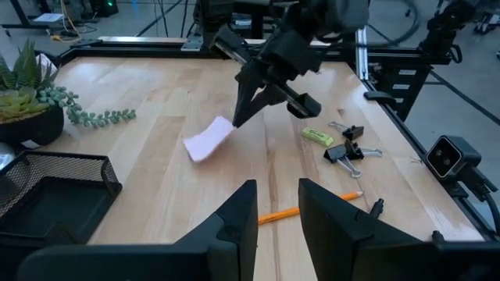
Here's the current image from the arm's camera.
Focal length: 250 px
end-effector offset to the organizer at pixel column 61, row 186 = left by 249 millimeters / down by 103 millimeters / forward by 177 millimeters
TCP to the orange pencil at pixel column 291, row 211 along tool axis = 151 millimeters
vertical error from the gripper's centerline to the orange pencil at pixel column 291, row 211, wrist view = down by 119 millimeters
